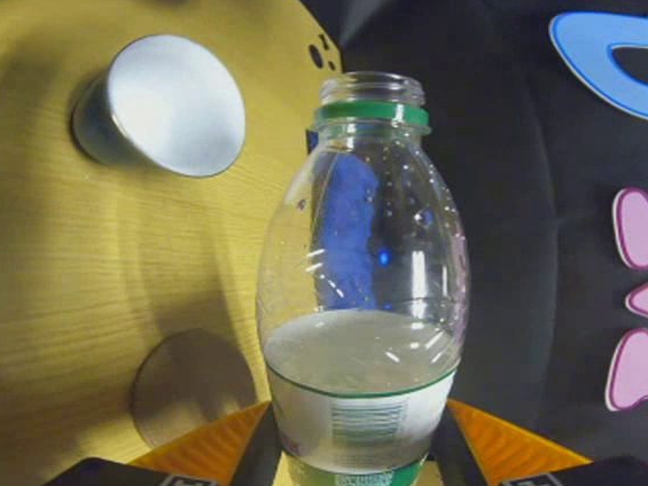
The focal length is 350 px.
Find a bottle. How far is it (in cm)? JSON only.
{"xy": [362, 265], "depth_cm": 8.9}
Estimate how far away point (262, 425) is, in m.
0.118
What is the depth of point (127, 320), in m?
0.128
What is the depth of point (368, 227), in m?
0.088
